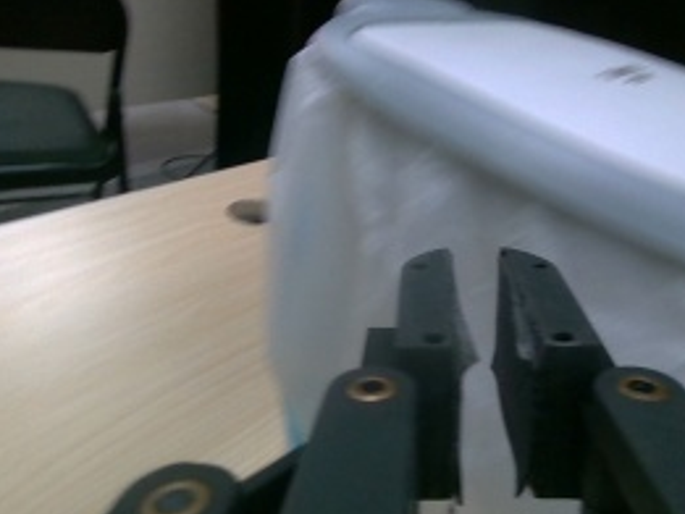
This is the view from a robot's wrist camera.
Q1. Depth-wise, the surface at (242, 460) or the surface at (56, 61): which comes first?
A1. I'd say the surface at (242, 460).

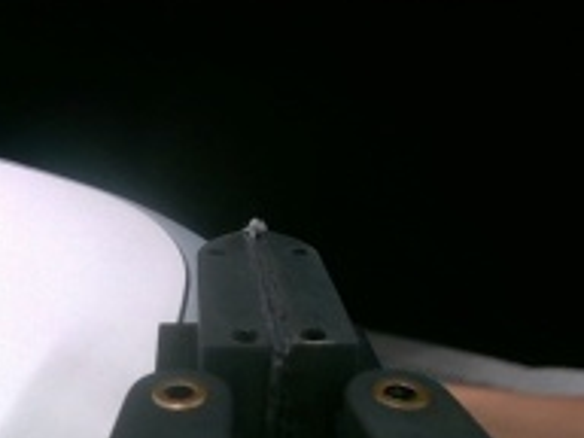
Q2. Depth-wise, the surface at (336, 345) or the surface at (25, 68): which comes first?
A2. I'd say the surface at (336, 345).

